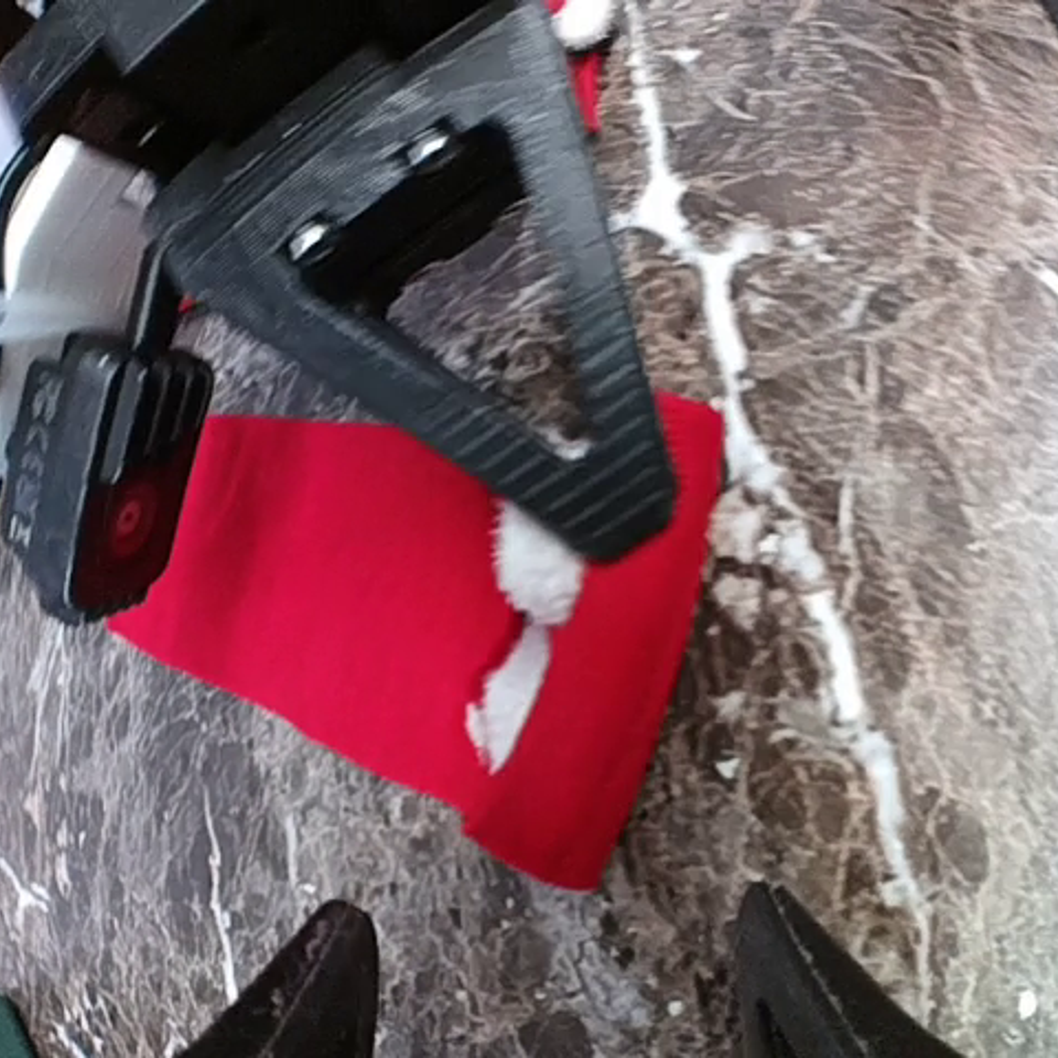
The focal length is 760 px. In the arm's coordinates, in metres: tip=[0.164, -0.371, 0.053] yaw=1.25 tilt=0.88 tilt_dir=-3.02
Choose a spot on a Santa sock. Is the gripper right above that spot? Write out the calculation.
Santa sock: at (349, 585)
Going straight down, the gripper lands at: (666, 887)
Offset right in the image ≈ -0.076 m
Offset up in the image ≈ 0.069 m
Image right, in the arm's axes = (cos(yaw), sin(yaw)) = (cos(1.25), sin(1.25)) = (0.315, 0.949)
Image up, in the arm's axes = (-sin(yaw), cos(yaw)) = (-0.949, 0.315)
Move = offset right × image right + offset up × image up = -0.076 × (0.315, 0.949) + 0.069 × (-0.949, 0.315) = (-0.089, -0.050) m
Goal = tip + move = (0.164, -0.371) + (-0.089, -0.050) = (0.075, -0.421) m
Length of the move = √((-0.089)² + (-0.050)²) = 0.102 m
Lined up (within 0.02 m)? 0.102 ≥ 0.02, so no
